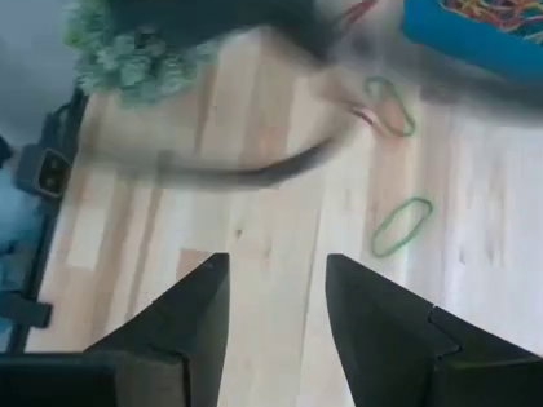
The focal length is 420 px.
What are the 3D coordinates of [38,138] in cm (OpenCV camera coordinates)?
(-23.9, -6.6, 40.9)

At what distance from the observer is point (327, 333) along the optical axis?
40.3 centimetres

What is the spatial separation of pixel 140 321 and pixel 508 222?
0.432 m

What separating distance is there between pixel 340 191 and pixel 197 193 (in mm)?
148

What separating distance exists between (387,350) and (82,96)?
482 mm

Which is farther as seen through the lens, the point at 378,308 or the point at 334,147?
the point at 334,147

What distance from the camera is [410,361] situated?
0.219 ft

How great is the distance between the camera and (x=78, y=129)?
456mm

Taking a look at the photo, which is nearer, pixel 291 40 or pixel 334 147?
pixel 291 40

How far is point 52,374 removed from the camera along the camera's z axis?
34 mm

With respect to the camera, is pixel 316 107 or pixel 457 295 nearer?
pixel 457 295

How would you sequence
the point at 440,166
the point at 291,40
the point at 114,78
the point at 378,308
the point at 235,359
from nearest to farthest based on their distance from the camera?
the point at 378,308 < the point at 291,40 < the point at 114,78 < the point at 235,359 < the point at 440,166

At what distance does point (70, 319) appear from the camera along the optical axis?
1.354 ft

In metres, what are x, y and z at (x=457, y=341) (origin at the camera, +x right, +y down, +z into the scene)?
(0.028, 0.021, 0.065)

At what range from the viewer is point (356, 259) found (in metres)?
0.417

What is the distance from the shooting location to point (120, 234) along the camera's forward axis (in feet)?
1.410

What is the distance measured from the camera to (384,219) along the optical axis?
0.425 m

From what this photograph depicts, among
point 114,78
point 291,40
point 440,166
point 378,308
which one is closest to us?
point 378,308

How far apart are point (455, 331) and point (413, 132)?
0.403 meters

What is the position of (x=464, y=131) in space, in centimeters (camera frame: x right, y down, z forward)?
(19.6, -7.4, 44.1)

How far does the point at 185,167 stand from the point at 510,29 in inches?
14.42

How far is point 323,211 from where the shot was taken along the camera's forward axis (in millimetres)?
428

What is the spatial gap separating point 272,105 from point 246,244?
6.05 inches
